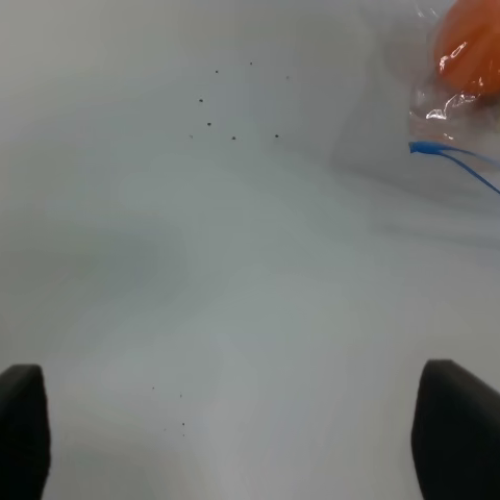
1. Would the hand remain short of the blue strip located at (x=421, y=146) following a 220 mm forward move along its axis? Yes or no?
yes
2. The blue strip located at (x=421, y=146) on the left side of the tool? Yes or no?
no
